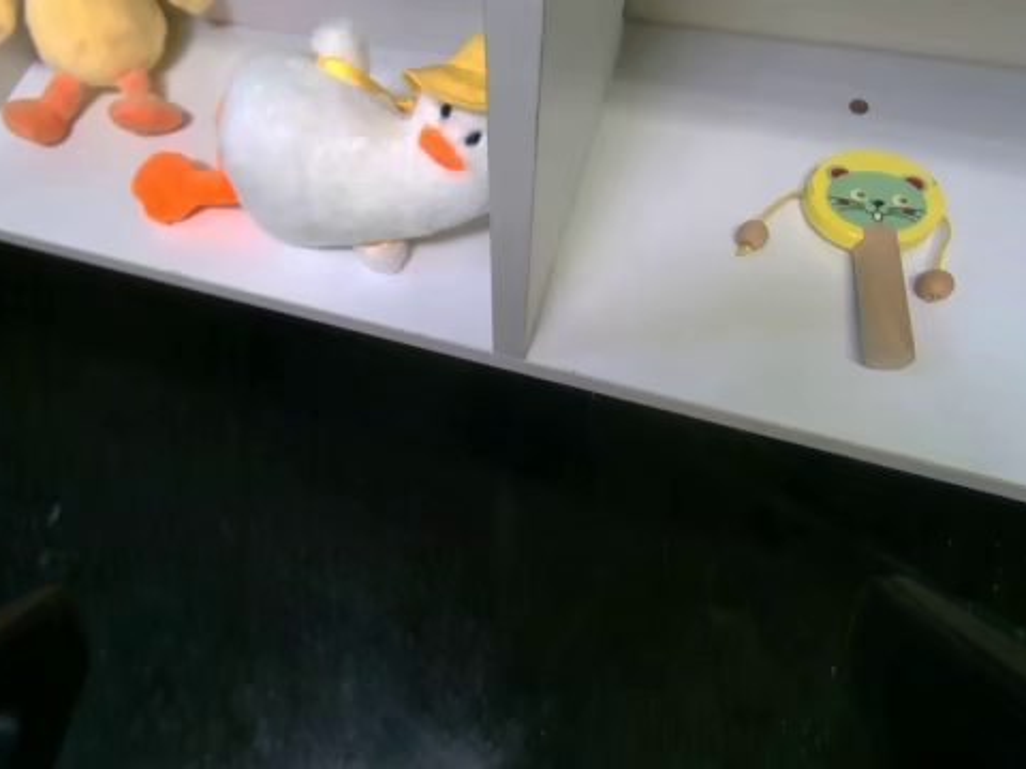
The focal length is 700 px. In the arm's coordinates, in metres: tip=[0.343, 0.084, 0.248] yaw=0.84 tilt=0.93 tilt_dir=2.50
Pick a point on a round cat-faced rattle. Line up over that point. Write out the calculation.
Round cat-faced rattle: pixel (875, 206)
Where the gripper would land: (481, 679)
Gap right in the picture: about 0.164 m
Gap up in the picture: about 0.177 m
Picture right, in the arm's axes = (cos(yaw), sin(yaw)) = (cos(0.84), sin(0.84)) = (0.667, 0.745)
Picture up, in the arm's axes = (-sin(yaw), cos(yaw)) = (-0.745, 0.667)
Move = gap right * picture right + gap up * picture up = 0.164 * (0.667, 0.745) + 0.177 * (-0.745, 0.667) = (-0.022, 0.240) m
Goal = tip + move = (0.343, 0.084) + (-0.022, 0.240) = (0.321, 0.324) m
Length of the move = sqrt((-0.022)^2 + 0.240^2) = 0.241 m
Lined up before moving (within 0.02 m)? 0.241 >= 0.02, so no
